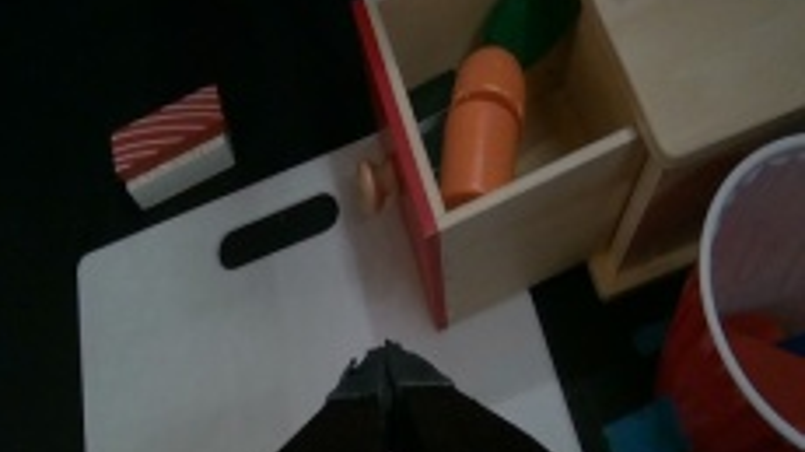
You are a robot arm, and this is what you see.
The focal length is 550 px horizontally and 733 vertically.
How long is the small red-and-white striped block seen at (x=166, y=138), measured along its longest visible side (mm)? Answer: about 75 millimeters
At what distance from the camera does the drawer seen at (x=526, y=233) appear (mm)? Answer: about 271 millimeters
